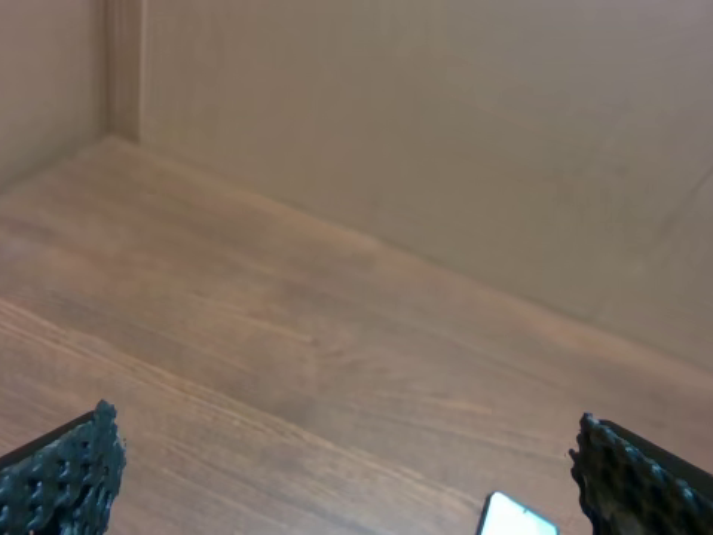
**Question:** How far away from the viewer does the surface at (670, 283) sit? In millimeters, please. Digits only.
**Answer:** 720

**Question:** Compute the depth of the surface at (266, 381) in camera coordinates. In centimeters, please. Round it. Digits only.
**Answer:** 54

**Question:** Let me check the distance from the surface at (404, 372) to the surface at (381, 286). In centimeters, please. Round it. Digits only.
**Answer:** 15

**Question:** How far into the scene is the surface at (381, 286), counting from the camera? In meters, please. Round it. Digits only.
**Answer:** 0.71

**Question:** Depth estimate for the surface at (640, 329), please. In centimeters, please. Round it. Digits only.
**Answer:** 77

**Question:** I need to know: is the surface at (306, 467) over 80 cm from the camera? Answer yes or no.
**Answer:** no

